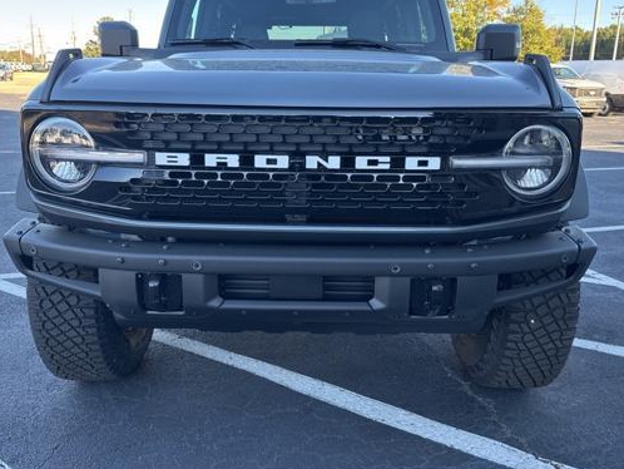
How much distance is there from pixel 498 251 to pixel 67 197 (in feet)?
5.00

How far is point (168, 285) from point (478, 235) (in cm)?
109

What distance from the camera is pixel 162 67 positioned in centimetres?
246

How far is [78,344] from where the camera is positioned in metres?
2.70

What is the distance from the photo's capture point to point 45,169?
2.23 m

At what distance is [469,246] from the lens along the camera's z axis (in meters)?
2.20

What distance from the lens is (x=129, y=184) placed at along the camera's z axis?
215 cm

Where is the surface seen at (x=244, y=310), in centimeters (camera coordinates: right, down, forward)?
(-23, 26, 217)

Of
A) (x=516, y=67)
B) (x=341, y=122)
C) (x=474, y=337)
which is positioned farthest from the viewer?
(x=474, y=337)

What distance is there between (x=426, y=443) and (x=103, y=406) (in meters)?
1.45

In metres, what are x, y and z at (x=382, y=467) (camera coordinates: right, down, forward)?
(0.28, 0.91, 2.49)

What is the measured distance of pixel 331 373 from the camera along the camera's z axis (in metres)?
3.25

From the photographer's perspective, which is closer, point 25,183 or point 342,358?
point 25,183

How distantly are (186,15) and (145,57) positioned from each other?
2.40 ft

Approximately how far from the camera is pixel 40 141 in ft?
7.23

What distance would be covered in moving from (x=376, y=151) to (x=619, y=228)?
514 centimetres

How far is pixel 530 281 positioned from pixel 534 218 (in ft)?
0.85

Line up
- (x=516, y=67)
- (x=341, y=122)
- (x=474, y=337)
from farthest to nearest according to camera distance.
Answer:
(x=474, y=337), (x=516, y=67), (x=341, y=122)

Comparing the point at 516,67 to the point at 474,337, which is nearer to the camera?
the point at 516,67

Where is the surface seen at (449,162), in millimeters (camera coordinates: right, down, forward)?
(467, -246, 2132)

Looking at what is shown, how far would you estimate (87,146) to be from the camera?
2180 mm

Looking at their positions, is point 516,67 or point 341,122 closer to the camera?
point 341,122

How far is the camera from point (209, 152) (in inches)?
82.7
